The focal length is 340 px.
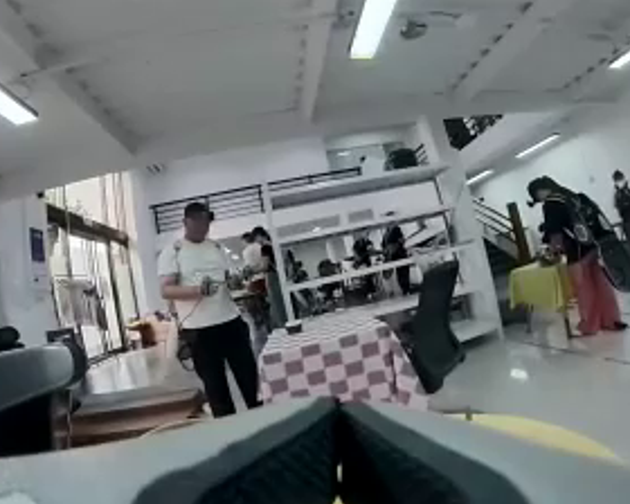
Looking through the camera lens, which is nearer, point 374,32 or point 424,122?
point 374,32

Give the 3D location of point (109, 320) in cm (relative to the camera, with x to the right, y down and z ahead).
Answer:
(-387.5, 131.9, 585.4)

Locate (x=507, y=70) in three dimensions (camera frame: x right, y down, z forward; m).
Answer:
(2.362, -2.219, 3.489)

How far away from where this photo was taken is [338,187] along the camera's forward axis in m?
3.42

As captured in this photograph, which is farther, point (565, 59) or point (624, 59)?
point (565, 59)

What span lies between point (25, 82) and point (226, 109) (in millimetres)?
1986

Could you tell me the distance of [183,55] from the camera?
249.6 centimetres

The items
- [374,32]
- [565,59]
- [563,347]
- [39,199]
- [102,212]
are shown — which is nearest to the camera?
[374,32]

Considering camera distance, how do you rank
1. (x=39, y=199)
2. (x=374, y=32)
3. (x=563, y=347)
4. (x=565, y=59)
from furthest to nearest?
(x=39, y=199)
(x=565, y=59)
(x=563, y=347)
(x=374, y=32)

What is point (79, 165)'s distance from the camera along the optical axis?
355.3cm

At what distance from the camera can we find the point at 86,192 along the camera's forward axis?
529.3cm

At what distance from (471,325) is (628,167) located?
132.41 inches

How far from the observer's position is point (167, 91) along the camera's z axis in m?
2.93

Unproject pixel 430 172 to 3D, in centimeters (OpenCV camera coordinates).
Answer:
(129.4, -89.0, 359.8)

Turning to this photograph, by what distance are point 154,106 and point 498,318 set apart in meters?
4.17

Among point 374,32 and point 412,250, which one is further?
point 412,250

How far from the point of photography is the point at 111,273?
19.257 feet

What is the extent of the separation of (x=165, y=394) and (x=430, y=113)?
14.831 ft

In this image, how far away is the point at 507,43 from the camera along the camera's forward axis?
283.8cm

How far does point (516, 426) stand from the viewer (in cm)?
55.1

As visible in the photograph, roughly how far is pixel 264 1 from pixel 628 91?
4.97 m

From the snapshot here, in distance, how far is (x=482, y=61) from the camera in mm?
3269

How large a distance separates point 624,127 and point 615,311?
3128 mm
